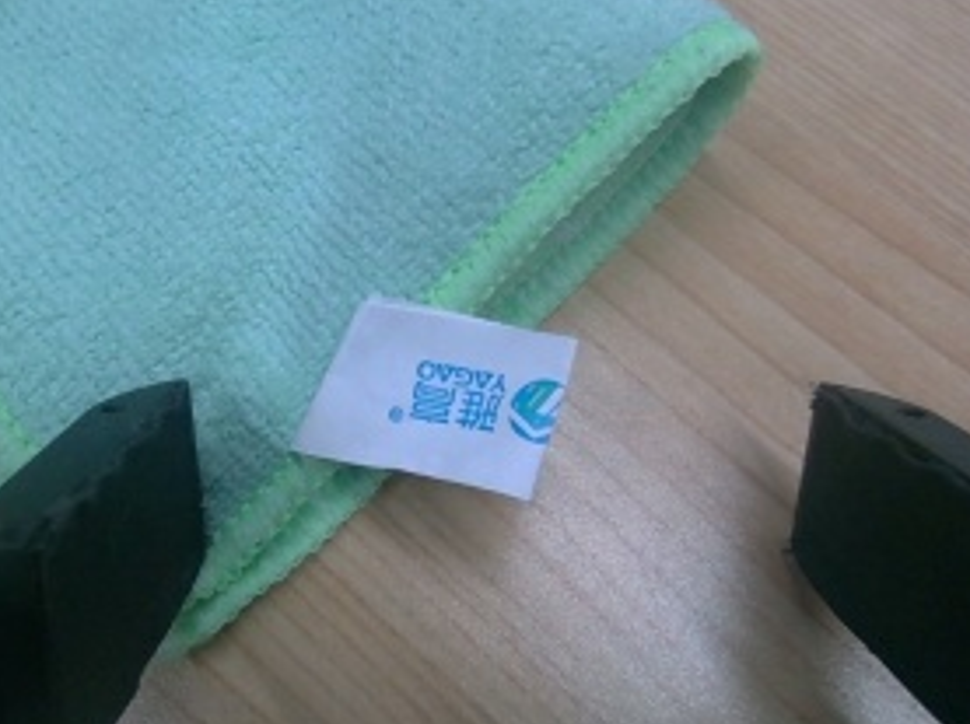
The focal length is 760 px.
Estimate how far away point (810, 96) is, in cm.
13.4
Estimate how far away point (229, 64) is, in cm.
10.3
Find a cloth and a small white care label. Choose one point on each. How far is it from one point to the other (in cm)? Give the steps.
Cloth: pixel (96, 169), depth ≈ 10.2 cm
Small white care label: pixel (435, 403), depth ≈ 9.4 cm
Gap across the image ≈ 5.5 cm
Depth gap = 10.2 − 9.4 = 0.8 cm
Distance = √(gap across the image² + depth gap²) = √(5.5² + 0.8²) = 5.6 cm
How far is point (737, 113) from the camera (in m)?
0.133
